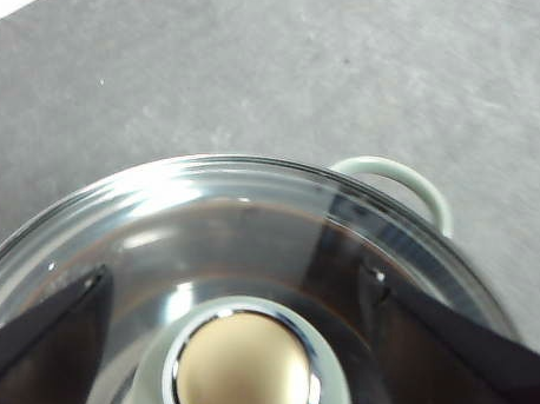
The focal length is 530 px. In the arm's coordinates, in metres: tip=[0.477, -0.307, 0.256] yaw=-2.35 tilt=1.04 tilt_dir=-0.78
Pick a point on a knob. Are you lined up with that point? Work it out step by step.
Knob: at (242, 377)
Going straight down, the gripper lands at: (236, 340)
Error right in the picture ≈ 0.001 m
Error up in the picture ≈ -0.011 m
Picture right, in the arm's axes = (cos(yaw), sin(yaw)) = (cos(-2.35), sin(-2.35)) = (-0.703, -0.711)
Picture up, in the arm's axes = (-sin(yaw), cos(yaw)) = (0.711, -0.703)
Move = error right × picture right + error up × picture up = 0.001 × (-0.703, -0.711) + (-0.011) × (0.711, -0.703) = (-0.009, 0.007) m
Goal = tip + move = (0.477, -0.307) + (-0.009, 0.007) = (0.468, -0.300) m
Distance to move = √((-0.009)² + 0.007²) = 0.011 m
Lined up (within 0.02 m)? 0.011 < 0.02, so yes
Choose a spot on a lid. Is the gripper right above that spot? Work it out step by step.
Lid: at (203, 231)
Going straight down, the gripper lands at: (236, 340)
Error right in the picture ≈ -0.016 m
Error up in the picture ≈ 0.082 m
Picture right, in the arm's axes = (cos(yaw), sin(yaw)) = (cos(-2.35), sin(-2.35)) = (-0.703, -0.711)
Picture up, in the arm's axes = (-sin(yaw), cos(yaw)) = (0.711, -0.703)
Move = error right × picture right + error up × picture up = -0.016 × (-0.703, -0.711) + 0.082 × (0.711, -0.703) = (0.070, -0.046) m
Goal = tip + move = (0.477, -0.307) + (0.070, -0.046) = (0.547, -0.353) m
Distance to move = √(0.070² + (-0.046)²) = 0.084 m
Lined up (within 0.02 m)? 0.084 ≥ 0.02, so no
